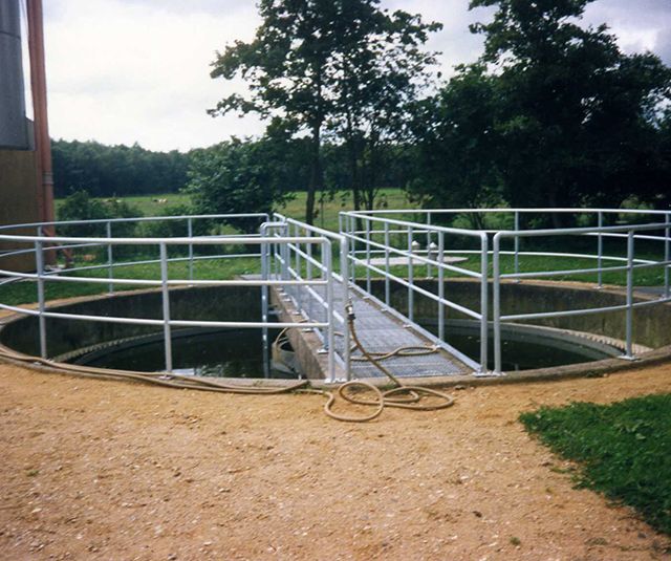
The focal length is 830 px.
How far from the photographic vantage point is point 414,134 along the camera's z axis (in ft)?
72.5

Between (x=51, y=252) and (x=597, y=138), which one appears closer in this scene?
(x=51, y=252)

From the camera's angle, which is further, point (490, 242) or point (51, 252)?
point (490, 242)

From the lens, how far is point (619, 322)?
37.8 ft

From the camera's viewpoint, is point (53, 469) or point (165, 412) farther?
point (165, 412)

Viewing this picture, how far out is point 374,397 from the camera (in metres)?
6.14

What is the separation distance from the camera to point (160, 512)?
163 inches

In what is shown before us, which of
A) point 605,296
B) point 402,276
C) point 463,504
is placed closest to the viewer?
point 463,504

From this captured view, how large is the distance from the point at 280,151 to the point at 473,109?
17.2 feet

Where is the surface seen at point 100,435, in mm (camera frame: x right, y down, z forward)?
(-1526, 1006, 5391)

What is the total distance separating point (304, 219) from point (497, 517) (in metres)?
20.6

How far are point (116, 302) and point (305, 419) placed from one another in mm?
7970

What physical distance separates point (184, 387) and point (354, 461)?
7.36 ft

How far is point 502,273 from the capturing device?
1468cm

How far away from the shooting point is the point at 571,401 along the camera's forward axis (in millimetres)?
5922

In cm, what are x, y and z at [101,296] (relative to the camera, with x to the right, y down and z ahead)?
(-358, 24, 1270)

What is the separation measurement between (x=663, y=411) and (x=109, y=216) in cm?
2051

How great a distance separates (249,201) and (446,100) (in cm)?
571

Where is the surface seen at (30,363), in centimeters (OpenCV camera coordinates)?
(-279, 76, 762)

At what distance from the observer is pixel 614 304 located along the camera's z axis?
458 inches

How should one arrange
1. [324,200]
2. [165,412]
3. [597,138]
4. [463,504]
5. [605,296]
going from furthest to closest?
[324,200] → [597,138] → [605,296] → [165,412] → [463,504]

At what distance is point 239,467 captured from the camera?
4.73 m

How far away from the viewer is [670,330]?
10.5m
